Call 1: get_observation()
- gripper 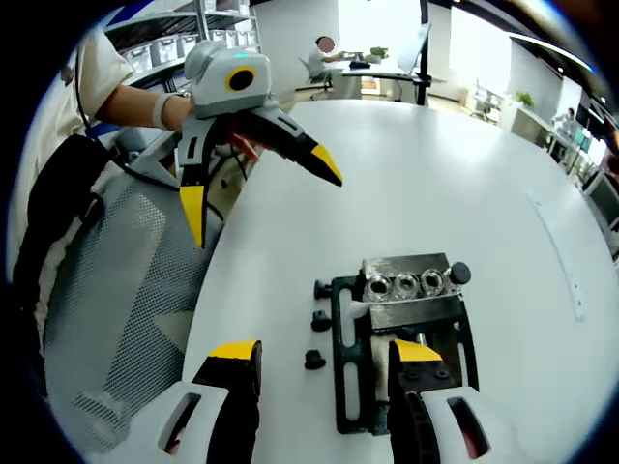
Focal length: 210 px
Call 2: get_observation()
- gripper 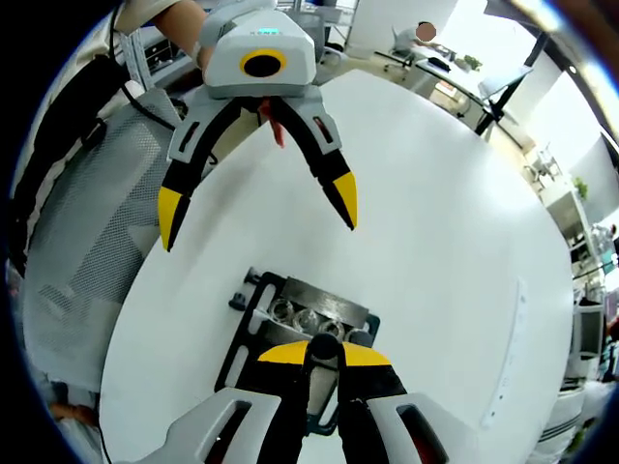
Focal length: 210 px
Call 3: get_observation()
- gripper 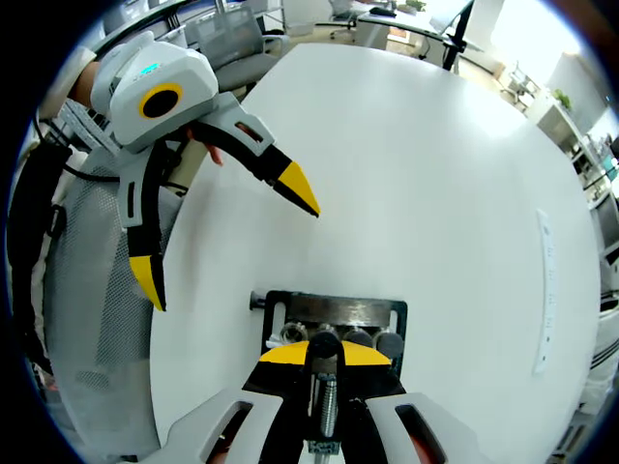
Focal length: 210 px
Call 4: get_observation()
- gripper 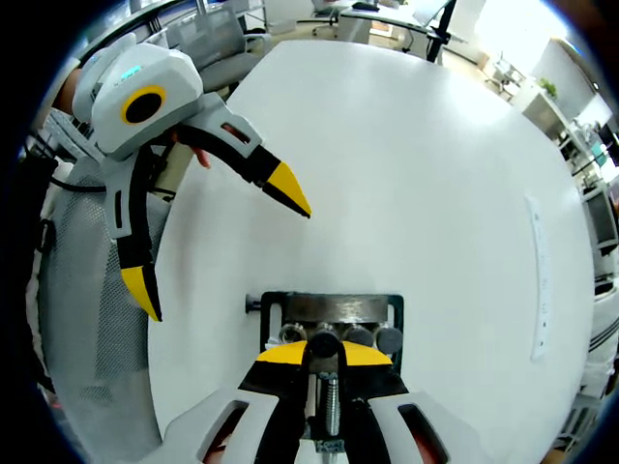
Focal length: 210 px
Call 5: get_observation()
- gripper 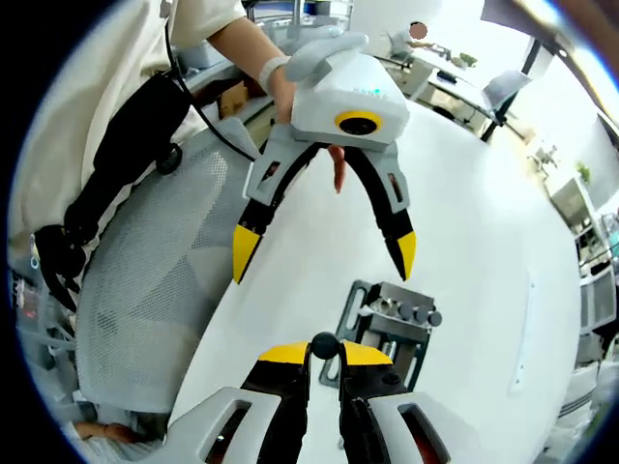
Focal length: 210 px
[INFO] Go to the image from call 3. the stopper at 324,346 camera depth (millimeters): 117
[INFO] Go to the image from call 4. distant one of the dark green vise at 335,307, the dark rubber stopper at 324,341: dark green vise
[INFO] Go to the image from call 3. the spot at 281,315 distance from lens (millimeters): 188
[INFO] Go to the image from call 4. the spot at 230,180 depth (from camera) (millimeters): 225
